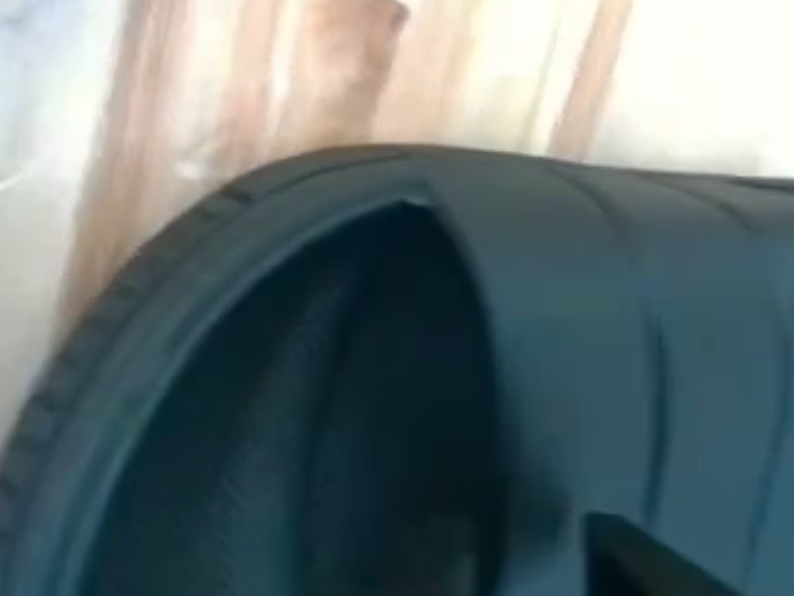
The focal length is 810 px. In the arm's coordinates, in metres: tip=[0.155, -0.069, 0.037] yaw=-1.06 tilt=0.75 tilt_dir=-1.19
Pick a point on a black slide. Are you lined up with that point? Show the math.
Black slide: pixel (435, 351)
Spot straight below the gripper: (538, 551)
Error right in the picture ~ -0.001 m
Error up in the picture ~ 0.023 m
Picture right, in the arm's axes = (cos(yaw), sin(yaw)) = (cos(-1.06), sin(-1.06)) = (0.489, -0.872)
Picture up, in the arm's axes = (-sin(yaw), cos(yaw)) = (0.872, 0.489)
Move = error right * picture right + error up * picture up = -0.001 * (0.489, -0.872) + 0.023 * (0.872, 0.489) = (0.020, 0.012) m
Target = tip + move = (0.155, -0.069) + (0.020, 0.012) = (0.175, -0.057) m
Distance to move = sqrt(0.020**2 + 0.012**2) = 0.023 m
Lined up (within 0.02 m)? 0.023 >= 0.02, so no
